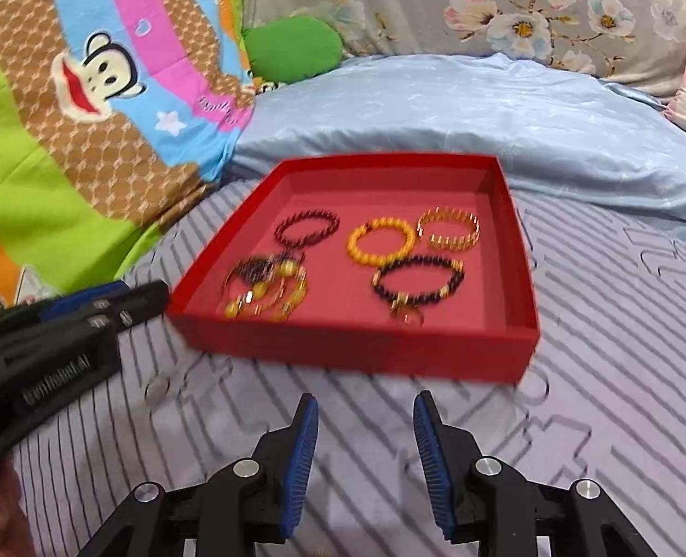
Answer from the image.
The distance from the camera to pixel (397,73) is 82.9 cm.
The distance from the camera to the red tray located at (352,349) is 18.9 cm.
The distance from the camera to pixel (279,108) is 65.5 cm.
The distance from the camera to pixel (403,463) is 16.0 cm.
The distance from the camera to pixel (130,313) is 12.7 cm.
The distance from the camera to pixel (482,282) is 24.7 cm.
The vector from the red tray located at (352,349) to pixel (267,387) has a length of 6.9 cm.
